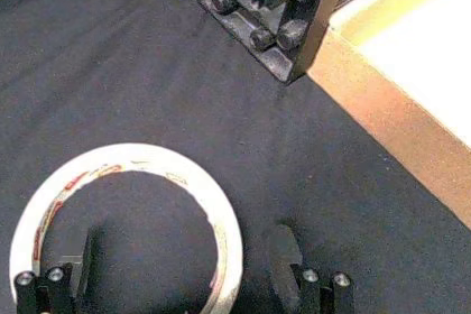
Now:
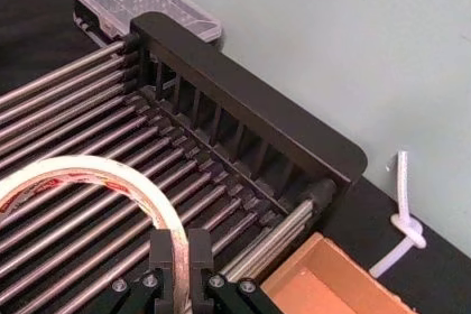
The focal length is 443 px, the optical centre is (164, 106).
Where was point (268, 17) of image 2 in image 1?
out of view
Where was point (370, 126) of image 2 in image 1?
out of view
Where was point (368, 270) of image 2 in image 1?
out of view
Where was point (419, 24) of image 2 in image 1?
out of view
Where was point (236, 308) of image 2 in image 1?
on the gripper
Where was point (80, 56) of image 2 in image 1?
out of view
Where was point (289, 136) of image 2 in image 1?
out of view
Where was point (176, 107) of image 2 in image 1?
out of view
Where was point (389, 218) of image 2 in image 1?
out of view
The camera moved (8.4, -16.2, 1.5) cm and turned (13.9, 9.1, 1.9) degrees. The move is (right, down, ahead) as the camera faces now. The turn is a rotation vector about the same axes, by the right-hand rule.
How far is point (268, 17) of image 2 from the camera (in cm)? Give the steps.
Match in image 1: out of view, so can't triangulate
Depth ≈ 39.8 cm
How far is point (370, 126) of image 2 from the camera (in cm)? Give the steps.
Match in image 1: out of view, so can't triangulate
Depth ≈ 36.2 cm
